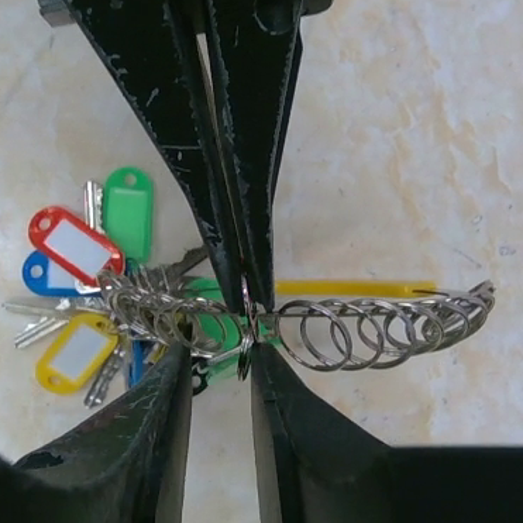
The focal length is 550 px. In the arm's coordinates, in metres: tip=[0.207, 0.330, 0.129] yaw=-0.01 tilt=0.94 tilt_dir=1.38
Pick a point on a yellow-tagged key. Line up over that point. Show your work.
Yellow-tagged key: at (83, 346)
Spot straight below the gripper: (167, 333)
Offset right in the picture ≈ -0.038 m
Offset up in the picture ≈ -0.005 m
Picture right, in the arm's axes = (cos(yaw), sin(yaw)) = (cos(-0.01), sin(-0.01)) = (1.000, -0.010)
Picture up, in the arm's axes = (-sin(yaw), cos(yaw)) = (0.010, 1.000)
Move = offset right · picture right + offset up · picture up = -0.038 · (1.000, -0.010) + (-0.005) · (0.010, 1.000) = (-0.038, -0.005) m
New position = tip + move = (0.207, 0.330) + (-0.038, -0.005) = (0.169, 0.325) m
Length of the move = √((-0.038)² + (-0.005)²) = 0.038 m
Already lined up (within 0.02 m)? 0.038 ≥ 0.02, so no
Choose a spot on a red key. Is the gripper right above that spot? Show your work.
Red key: at (61, 236)
Spot straight below the gripper: (167, 333)
Offset right in the picture ≈ -0.048 m
Offset up in the picture ≈ 0.045 m
Picture right, in the arm's axes = (cos(yaw), sin(yaw)) = (cos(-0.01), sin(-0.01)) = (1.000, -0.010)
Picture up, in the arm's axes = (-sin(yaw), cos(yaw)) = (0.010, 1.000)
Move = offset right · picture right + offset up · picture up = -0.048 · (1.000, -0.010) + 0.045 · (0.010, 1.000) = (-0.048, 0.045) m
New position = tip + move = (0.207, 0.330) + (-0.048, 0.045) = (0.159, 0.375) m
Length of the move = √((-0.048)² + 0.045²) = 0.066 m
Lined up (within 0.02 m)? 0.066 ≥ 0.02, so no
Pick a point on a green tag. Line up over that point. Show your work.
Green tag: at (130, 186)
Spot straight below the gripper: (167, 333)
Offset right in the picture ≈ -0.019 m
Offset up in the picture ≈ 0.068 m
Picture right, in the arm's axes = (cos(yaw), sin(yaw)) = (cos(-0.01), sin(-0.01)) = (1.000, -0.010)
Picture up, in the arm's axes = (-sin(yaw), cos(yaw)) = (0.010, 1.000)
Move = offset right · picture right + offset up · picture up = -0.019 · (1.000, -0.010) + 0.068 · (0.010, 1.000) = (-0.018, 0.068) m
New position = tip + move = (0.207, 0.330) + (-0.018, 0.068) = (0.189, 0.398) m
Length of the move = √((-0.018)² + 0.068²) = 0.070 m
Already lined up (within 0.02 m)? 0.070 ≥ 0.02, so no
